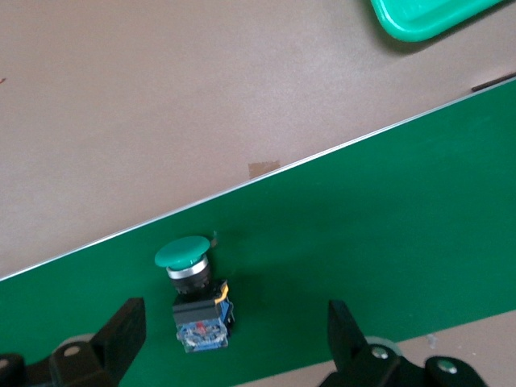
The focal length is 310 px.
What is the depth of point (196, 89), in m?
0.288
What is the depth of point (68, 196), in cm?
32.1
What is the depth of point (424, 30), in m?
0.234
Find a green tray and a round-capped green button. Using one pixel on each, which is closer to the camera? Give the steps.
Green tray: pixel (413, 20), depth ~ 25.0 cm
Round-capped green button: pixel (181, 253), depth ~ 21.6 cm
Comparison: 21.6 < 25.0
Closer to the camera: round-capped green button
